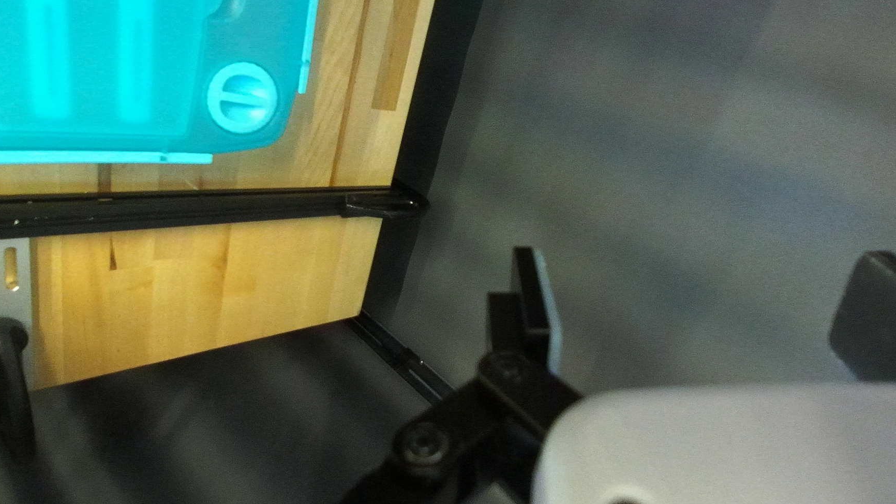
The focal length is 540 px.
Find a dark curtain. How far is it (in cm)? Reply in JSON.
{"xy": [689, 178], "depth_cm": 50.3}
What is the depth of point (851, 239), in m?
0.433
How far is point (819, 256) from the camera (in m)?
0.448
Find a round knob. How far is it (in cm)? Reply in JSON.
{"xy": [241, 97], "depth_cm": 31.7}
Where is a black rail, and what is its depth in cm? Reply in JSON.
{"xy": [193, 209], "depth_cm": 39.8}
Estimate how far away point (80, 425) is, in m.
0.614
